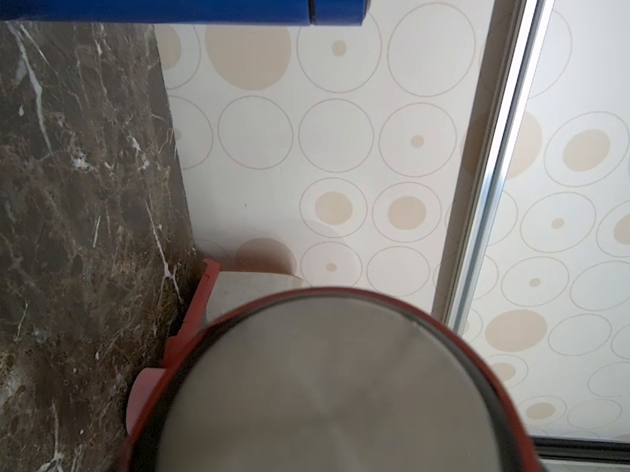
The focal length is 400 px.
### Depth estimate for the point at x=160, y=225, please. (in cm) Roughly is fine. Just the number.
48

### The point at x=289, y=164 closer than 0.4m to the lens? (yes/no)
no

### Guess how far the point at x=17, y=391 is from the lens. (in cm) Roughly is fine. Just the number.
28

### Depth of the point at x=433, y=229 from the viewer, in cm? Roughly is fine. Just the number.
63

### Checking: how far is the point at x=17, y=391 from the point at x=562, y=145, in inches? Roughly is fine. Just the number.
24

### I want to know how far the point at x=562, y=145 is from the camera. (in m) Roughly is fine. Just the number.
0.53

